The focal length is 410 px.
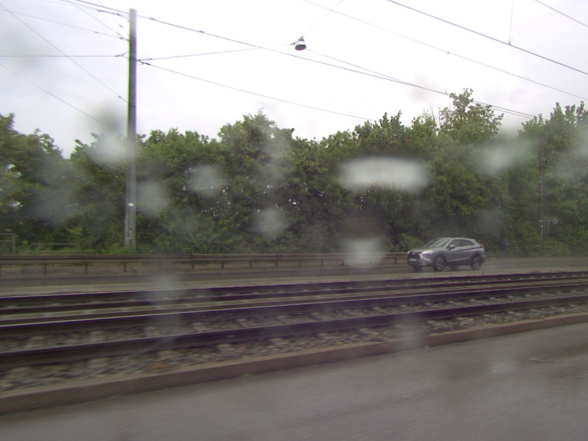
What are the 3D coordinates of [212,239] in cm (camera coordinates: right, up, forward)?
(-423, -97, 2259)

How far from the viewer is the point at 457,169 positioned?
30.7 metres

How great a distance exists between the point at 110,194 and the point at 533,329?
823 inches

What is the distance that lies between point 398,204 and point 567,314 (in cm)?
2220

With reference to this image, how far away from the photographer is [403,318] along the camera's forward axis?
21.2ft

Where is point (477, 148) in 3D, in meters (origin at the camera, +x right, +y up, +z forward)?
(15.85, 5.94, 34.49)

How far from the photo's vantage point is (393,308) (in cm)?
799

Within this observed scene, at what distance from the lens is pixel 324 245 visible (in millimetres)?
25680

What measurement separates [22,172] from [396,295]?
24.0m

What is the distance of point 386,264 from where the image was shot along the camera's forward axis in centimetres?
2305

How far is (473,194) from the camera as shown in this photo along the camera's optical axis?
1249 inches

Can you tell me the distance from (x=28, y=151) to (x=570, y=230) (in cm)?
4574

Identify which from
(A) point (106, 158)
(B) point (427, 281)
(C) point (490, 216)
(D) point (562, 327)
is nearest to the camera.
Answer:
(D) point (562, 327)

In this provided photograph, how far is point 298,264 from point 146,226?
9.25 m

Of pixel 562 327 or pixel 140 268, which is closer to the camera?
pixel 562 327

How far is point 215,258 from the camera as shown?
18.9 m

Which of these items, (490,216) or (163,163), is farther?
(490,216)

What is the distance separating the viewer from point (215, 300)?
8.25m

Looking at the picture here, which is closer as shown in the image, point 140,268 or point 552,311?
point 552,311

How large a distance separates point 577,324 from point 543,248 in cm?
3665

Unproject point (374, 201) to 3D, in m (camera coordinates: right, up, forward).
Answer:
(5.82, 1.30, 29.37)

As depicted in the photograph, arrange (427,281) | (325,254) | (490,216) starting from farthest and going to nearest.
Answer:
(490,216)
(325,254)
(427,281)

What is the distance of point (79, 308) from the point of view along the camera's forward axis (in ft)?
24.5
